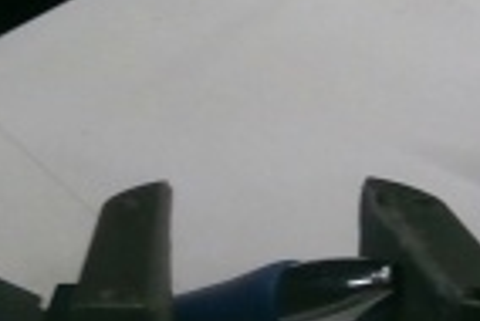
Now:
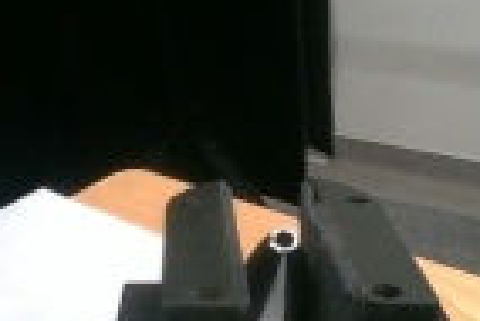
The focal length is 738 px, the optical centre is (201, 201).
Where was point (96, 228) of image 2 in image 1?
out of view
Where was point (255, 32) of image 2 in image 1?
out of view
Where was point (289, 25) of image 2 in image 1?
out of view
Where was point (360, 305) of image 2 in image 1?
on the gripper
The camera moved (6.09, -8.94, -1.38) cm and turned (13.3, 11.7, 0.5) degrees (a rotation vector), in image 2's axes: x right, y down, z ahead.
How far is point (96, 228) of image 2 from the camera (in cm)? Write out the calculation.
In image 1: out of view, so can't triangulate
Estimated depth ≈ 57.6 cm
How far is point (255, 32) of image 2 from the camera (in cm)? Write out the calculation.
In image 1: out of view, so can't triangulate
Estimated depth ≈ 142.1 cm
